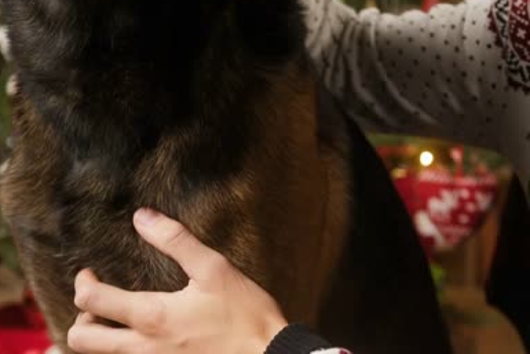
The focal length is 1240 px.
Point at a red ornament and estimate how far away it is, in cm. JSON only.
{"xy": [446, 204], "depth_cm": 155.8}
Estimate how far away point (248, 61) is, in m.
0.943
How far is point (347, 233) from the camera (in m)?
1.010
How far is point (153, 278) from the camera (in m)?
0.928
